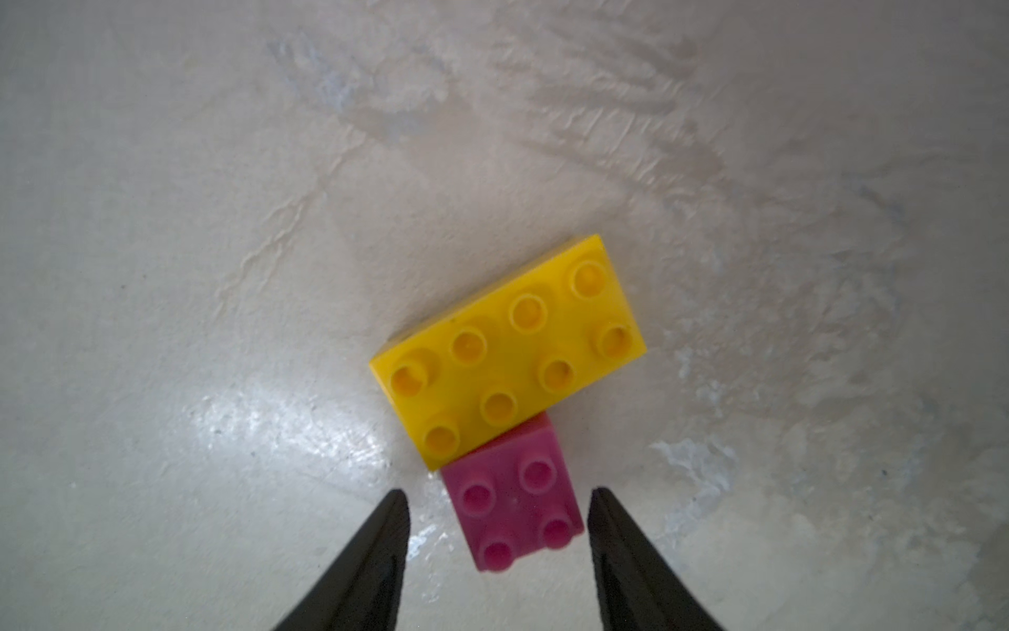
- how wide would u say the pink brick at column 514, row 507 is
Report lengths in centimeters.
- 3.2 cm wide.
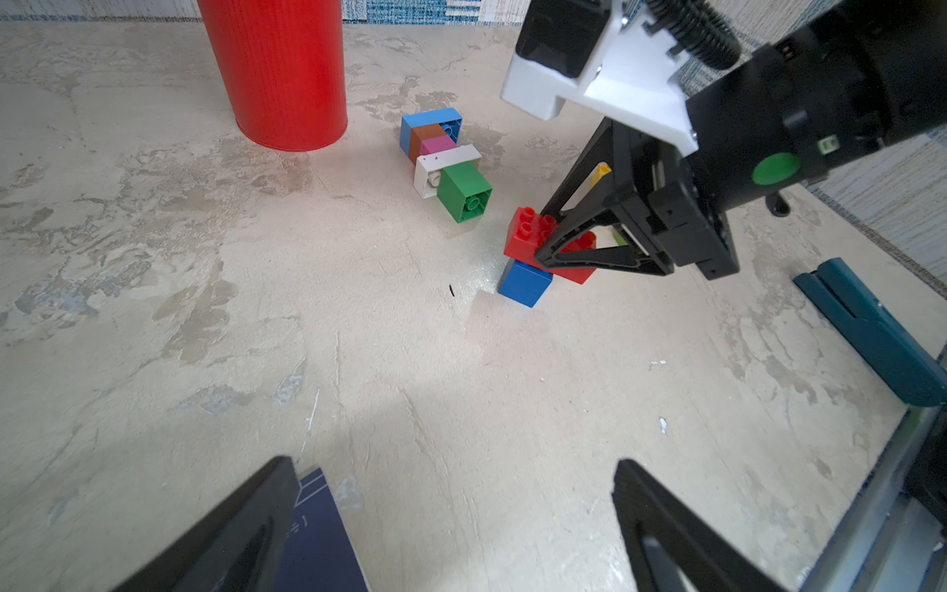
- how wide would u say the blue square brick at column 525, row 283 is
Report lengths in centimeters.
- 3.4 cm wide.
